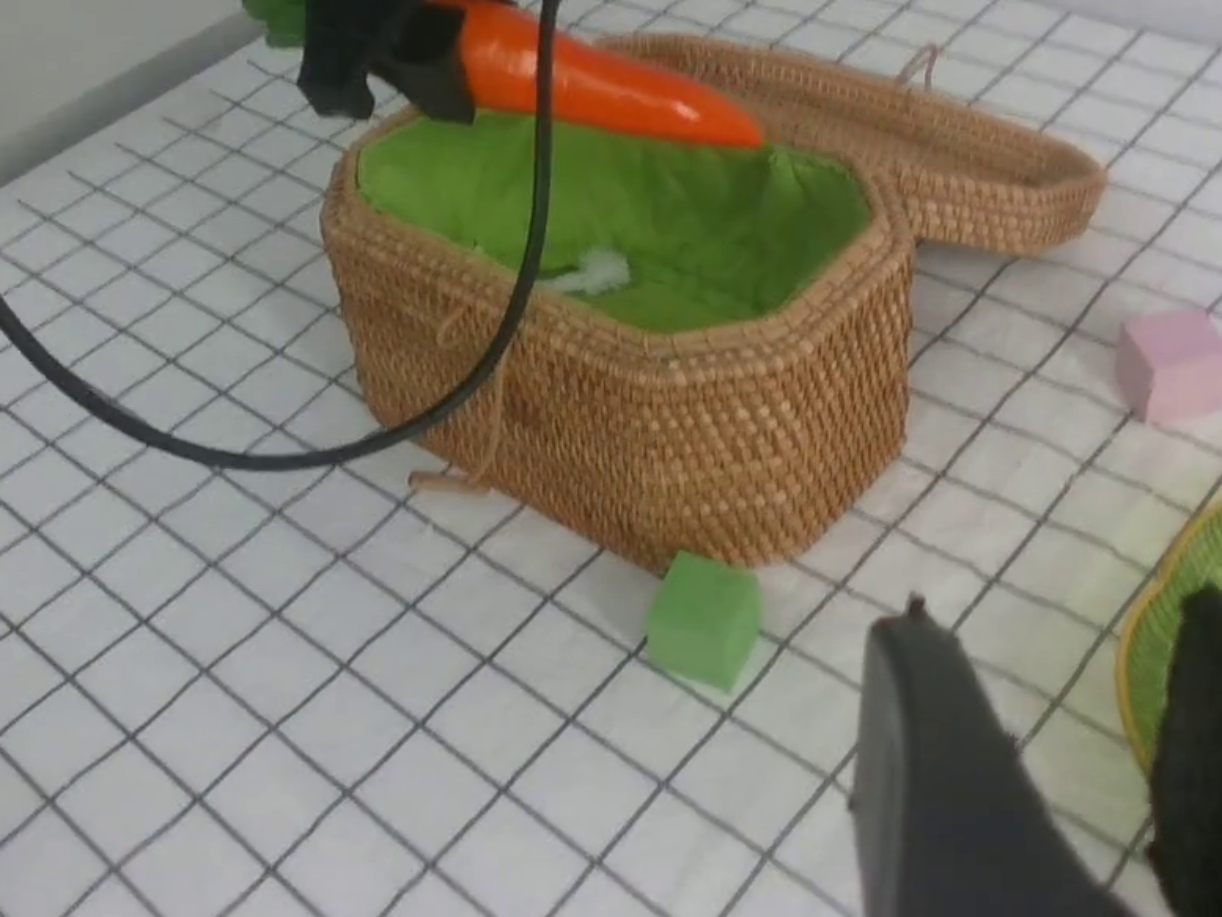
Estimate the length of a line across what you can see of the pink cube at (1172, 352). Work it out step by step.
Actual size ≈ 5.0 cm
Endpoints: (1165, 311), (1183, 418)
Size in pixels = √((1183 - 1165)² + (418 - 311)²) = 109 px
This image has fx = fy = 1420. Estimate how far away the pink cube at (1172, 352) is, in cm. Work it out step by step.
Depth = focal length × actual size / size in pixels = 1420 × 5.0 / 109 = 65.1 cm
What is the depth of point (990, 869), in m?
0.080
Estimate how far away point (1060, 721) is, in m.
0.548
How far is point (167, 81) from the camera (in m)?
1.141
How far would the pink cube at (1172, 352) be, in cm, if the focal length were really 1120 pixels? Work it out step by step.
Depth = focal length × actual size / size in pixels = 1120 × 5.0 / 109 = 51.4 cm
